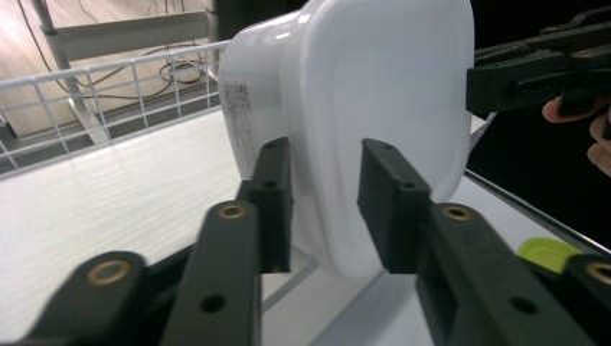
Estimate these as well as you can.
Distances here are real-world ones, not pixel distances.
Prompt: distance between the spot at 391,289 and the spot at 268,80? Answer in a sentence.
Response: As the crow flies, the spot at 391,289 to the spot at 268,80 is 331 mm.

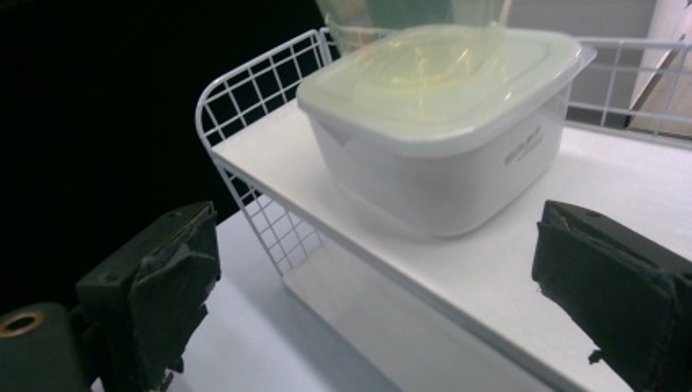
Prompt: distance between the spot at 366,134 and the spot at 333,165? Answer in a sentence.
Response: As the crow flies, the spot at 366,134 to the spot at 333,165 is 62 mm.

